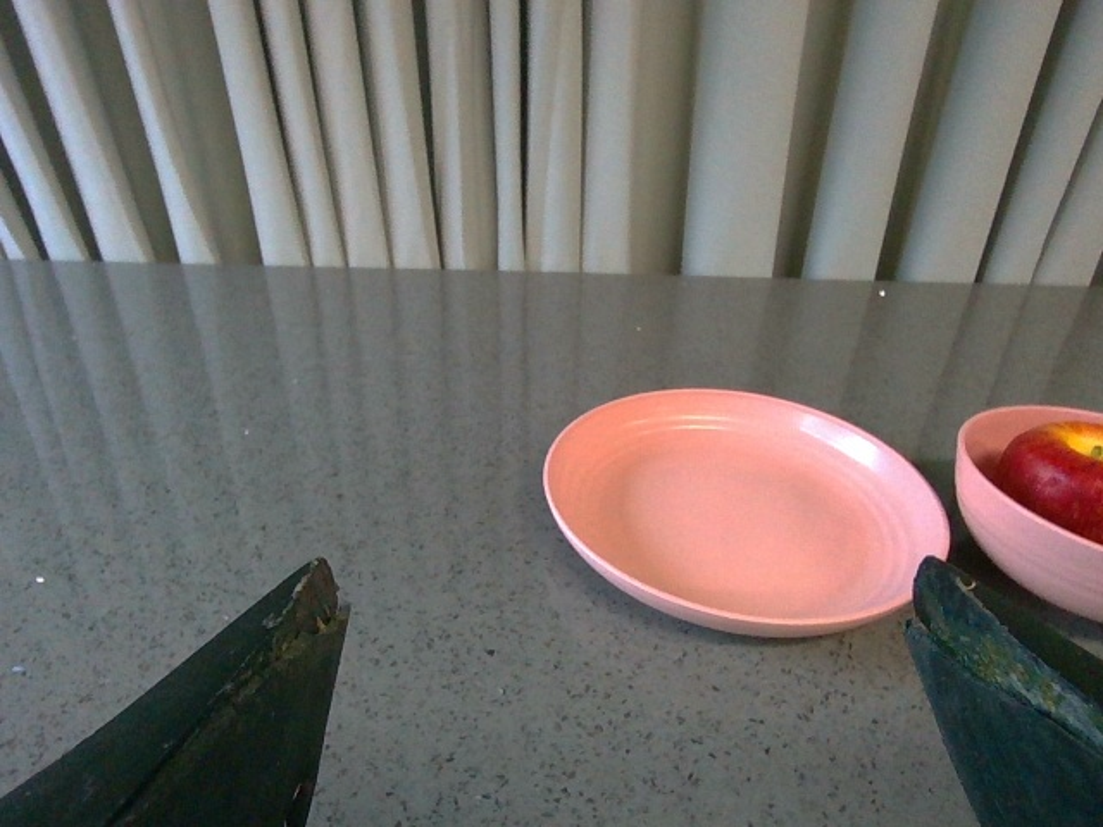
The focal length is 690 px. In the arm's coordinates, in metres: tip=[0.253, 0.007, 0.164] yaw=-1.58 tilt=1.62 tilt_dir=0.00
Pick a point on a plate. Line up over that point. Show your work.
Plate: at (745, 509)
Spot straight below the gripper: below the picture
Offset right in the picture ~ 0.100 m
Offset up in the picture ~ 0.226 m
Picture right, in the arm's axes = (cos(yaw), sin(yaw)) = (cos(-1.58), sin(-1.58)) = (-0.009, -1.000)
Picture up, in the arm's axes = (-sin(yaw), cos(yaw)) = (1.000, -0.009)
Move = offset right * picture right + offset up * picture up = 0.100 * (-0.009, -1.000) + 0.226 * (1.000, -0.009) = (0.225, -0.102) m
Target = tip + move = (0.253, 0.007) + (0.225, -0.102) = (0.478, -0.095) m
Length of the move = sqrt(0.225**2 + (-0.102)**2) = 0.247 m
Lined up already (within 0.02 m)? 0.247 >= 0.02, so no
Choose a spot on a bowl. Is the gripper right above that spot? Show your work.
Bowl: at (1028, 536)
Spot straight below the gripper: below the picture
Offset right in the picture ~ 0.192 m
Offset up in the picture ~ 0.150 m
Picture right, in the arm's axes = (cos(yaw), sin(yaw)) = (cos(-1.58), sin(-1.58)) = (-0.009, -1.000)
Picture up, in the arm's axes = (-sin(yaw), cos(yaw)) = (1.000, -0.009)
Move = offset right * picture right + offset up * picture up = 0.192 * (-0.009, -1.000) + 0.150 * (1.000, -0.009) = (0.148, -0.193) m
Target = tip + move = (0.253, 0.007) + (0.148, -0.193) = (0.401, -0.186) m
Length of the move = sqrt(0.148**2 + (-0.193)**2) = 0.243 m
Lined up (within 0.02 m)? 0.243 >= 0.02, so no
